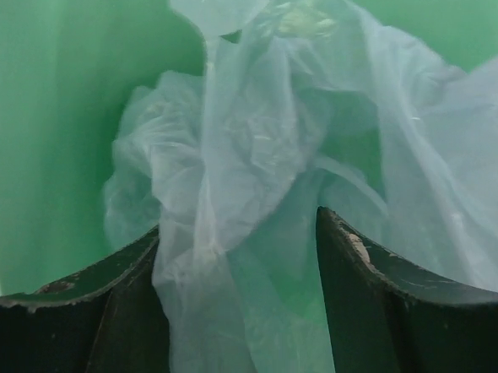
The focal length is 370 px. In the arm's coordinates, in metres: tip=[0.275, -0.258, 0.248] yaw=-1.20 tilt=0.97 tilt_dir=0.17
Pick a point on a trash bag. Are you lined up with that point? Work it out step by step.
Trash bag: at (257, 137)
Spot straight below the gripper: (190, 202)
Offset right in the image ≈ -0.005 m, after correcting for the viewing angle (in raw pixels, the point is right of the landing spot)
Offset up in the image ≈ 0.030 m
Image right, in the arm's axes = (cos(yaw), sin(yaw)) = (cos(-1.20), sin(-1.20)) = (0.362, -0.932)
Image up, in the arm's axes = (-sin(yaw), cos(yaw)) = (0.932, 0.362)
Move = offset right × image right + offset up × image up = -0.005 × (0.362, -0.932) + 0.030 × (0.932, 0.362) = (0.026, 0.016) m
New position = tip + move = (0.275, -0.258) + (0.026, 0.016) = (0.301, -0.242) m
Length of the move = √(0.026² + 0.016²) = 0.031 m
Lined up (within 0.02 m)? 0.031 ≥ 0.02, so no
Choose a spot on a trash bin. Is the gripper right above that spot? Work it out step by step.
Trash bin: at (46, 137)
Spot straight below the gripper: (190, 202)
Offset right in the image ≈ -0.076 m
Offset up in the image ≈ 0.030 m
Image right, in the arm's axes = (cos(yaw), sin(yaw)) = (cos(-1.20), sin(-1.20)) = (0.362, -0.932)
Image up, in the arm's axes = (-sin(yaw), cos(yaw)) = (0.932, 0.362)
Move = offset right × image right + offset up × image up = -0.076 × (0.362, -0.932) + 0.030 × (0.932, 0.362) = (0.000, 0.082) m
New position = tip + move = (0.275, -0.258) + (0.000, 0.082) = (0.275, -0.176) m
Length of the move = √(0.000² + 0.082²) = 0.082 m
Lined up (within 0.02 m)? 0.082 ≥ 0.02, so no
